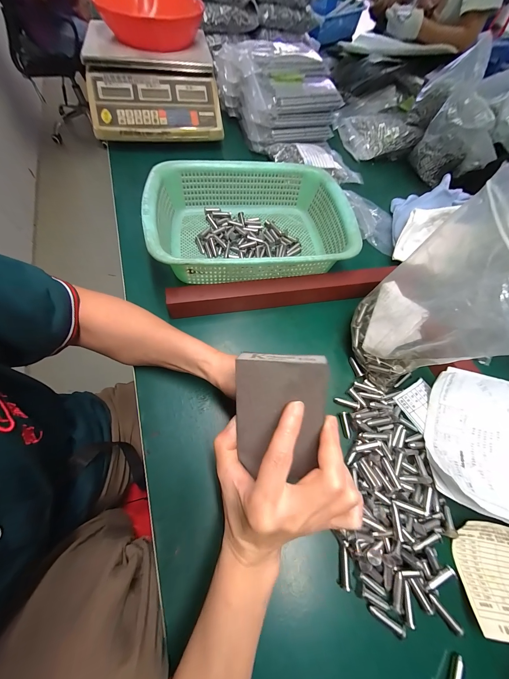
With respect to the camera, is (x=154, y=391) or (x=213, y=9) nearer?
(x=154, y=391)

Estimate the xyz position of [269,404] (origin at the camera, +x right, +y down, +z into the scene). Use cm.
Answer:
(1.2, 5.0, 18.3)

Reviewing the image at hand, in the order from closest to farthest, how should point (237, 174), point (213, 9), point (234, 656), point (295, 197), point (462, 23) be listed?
point (234, 656)
point (237, 174)
point (295, 197)
point (213, 9)
point (462, 23)

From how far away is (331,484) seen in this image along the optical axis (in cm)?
14.9

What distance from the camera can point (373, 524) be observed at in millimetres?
233

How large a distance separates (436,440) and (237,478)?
0.247 meters

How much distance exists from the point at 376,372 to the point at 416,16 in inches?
50.06

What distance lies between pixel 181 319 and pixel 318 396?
0.237 metres

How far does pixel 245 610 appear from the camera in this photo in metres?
0.172

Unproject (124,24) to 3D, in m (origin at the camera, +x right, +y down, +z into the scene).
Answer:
(-0.235, -0.567, 0.428)

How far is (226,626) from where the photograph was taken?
166 mm

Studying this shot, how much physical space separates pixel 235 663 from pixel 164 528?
0.109 meters

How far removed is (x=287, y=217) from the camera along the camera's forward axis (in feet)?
1.475

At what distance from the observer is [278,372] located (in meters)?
0.176

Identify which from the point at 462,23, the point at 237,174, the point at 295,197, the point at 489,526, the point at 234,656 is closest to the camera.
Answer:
the point at 234,656

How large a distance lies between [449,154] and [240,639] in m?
0.803

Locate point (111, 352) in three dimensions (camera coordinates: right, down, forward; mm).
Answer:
(-173, 15, 287)

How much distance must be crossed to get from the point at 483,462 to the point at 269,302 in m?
0.310

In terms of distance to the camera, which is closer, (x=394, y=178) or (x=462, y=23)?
(x=394, y=178)

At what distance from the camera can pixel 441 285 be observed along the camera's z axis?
22.4 cm

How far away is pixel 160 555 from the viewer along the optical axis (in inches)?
8.79

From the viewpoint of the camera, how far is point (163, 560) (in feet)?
0.729
